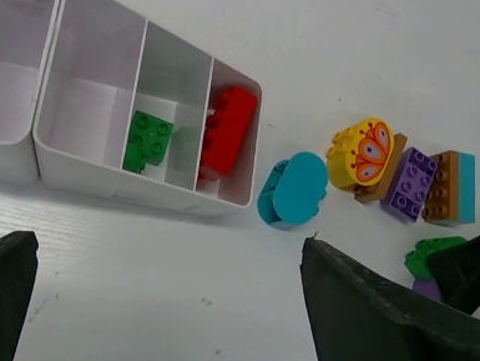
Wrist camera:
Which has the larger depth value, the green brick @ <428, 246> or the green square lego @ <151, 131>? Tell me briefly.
The more distant is the green brick.
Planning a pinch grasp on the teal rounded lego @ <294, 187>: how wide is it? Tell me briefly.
Just about 4.7 centimetres.
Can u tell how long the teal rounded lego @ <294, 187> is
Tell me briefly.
close to 6.6 centimetres
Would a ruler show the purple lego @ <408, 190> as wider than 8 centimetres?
nope
